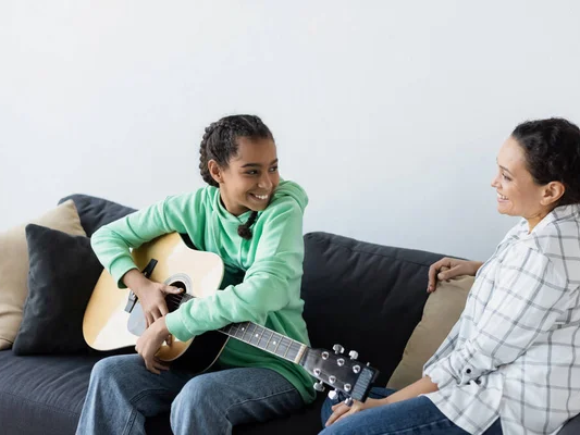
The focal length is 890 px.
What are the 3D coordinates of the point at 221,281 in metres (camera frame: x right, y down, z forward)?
(-0.17, 0.16, 2.23)

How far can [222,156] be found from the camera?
2275mm

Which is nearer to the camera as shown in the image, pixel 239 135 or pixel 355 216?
pixel 239 135

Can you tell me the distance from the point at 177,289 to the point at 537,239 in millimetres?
951

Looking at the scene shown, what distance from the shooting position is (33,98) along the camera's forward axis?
357 centimetres

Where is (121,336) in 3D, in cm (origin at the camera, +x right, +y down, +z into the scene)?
(-46, 33, 243)

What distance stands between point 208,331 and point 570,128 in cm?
97

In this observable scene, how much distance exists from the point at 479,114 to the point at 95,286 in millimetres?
1233

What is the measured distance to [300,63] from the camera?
112 inches

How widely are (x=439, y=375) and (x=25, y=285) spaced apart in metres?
1.46

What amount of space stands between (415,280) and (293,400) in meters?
0.49

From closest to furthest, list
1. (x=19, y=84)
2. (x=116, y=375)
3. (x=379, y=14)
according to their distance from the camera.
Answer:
(x=116, y=375)
(x=379, y=14)
(x=19, y=84)

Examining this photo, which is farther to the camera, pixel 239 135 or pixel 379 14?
pixel 379 14

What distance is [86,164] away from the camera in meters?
3.47

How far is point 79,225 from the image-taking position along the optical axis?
296 cm

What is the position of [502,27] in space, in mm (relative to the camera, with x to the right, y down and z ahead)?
(580, -519, 2432)

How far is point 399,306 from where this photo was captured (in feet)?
7.83

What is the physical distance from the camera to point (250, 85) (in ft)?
9.73

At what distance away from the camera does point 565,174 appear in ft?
5.98

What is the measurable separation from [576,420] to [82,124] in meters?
2.30

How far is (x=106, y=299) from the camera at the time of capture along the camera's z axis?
101 inches

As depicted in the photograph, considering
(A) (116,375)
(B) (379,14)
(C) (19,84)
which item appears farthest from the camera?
(C) (19,84)
